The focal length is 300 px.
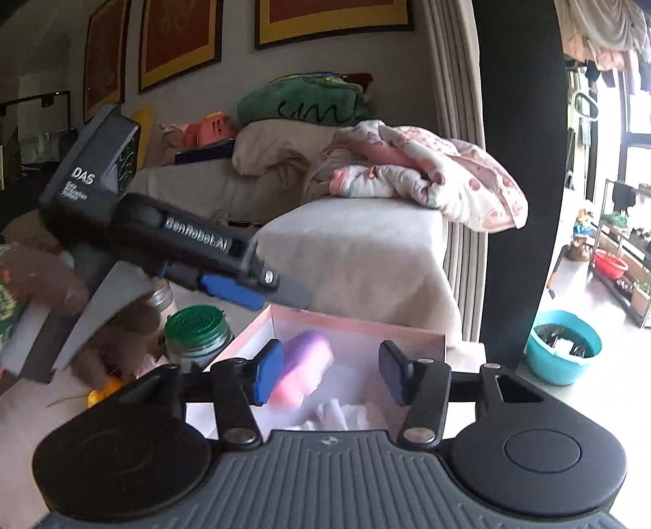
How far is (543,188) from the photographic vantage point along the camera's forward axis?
2.251ft

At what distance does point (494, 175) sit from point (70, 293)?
586 millimetres

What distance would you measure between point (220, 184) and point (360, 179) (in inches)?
32.34

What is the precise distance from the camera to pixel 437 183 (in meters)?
0.442

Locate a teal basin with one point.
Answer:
(564,346)

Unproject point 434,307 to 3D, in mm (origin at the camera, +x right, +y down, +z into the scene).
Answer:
(122, 39, 335)

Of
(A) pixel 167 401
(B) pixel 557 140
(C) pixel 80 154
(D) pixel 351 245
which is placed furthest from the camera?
(B) pixel 557 140

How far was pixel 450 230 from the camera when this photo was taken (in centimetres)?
73.9

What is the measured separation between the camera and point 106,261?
0.146 m

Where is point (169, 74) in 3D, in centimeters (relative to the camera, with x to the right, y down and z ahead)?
(-90.5, -112.9, 127.3)

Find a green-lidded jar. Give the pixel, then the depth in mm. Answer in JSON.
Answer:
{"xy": [197, 334], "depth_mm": 266}

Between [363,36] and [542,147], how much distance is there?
797 mm

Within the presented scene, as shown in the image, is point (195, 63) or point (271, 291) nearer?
point (271, 291)

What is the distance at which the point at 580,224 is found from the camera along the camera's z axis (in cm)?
219.2

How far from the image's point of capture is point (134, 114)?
141.2 cm

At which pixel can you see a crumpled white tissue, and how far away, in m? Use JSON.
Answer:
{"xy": [342, 413], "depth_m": 0.265}

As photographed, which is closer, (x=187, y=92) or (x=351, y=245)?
(x=351, y=245)

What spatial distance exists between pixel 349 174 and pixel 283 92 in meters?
0.629

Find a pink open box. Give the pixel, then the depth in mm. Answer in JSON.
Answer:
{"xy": [358, 326], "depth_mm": 308}

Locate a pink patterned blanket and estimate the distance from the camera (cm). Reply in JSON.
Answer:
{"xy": [427, 179], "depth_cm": 46.1}

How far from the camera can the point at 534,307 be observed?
0.848 metres

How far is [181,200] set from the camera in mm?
1241
